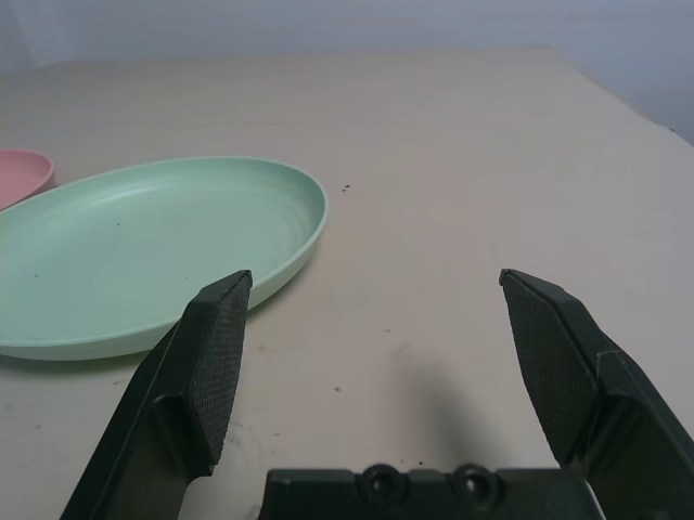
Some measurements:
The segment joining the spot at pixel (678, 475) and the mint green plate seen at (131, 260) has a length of 22.9 cm.
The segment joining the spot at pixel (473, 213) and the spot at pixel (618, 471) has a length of 19.2 cm.
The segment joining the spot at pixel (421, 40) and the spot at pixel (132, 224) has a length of 57.6 cm.
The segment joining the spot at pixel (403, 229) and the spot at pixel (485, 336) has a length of 9.0 cm.
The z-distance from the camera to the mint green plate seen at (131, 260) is 22.3 cm.
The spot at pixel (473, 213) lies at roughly 25.5 cm from the camera.
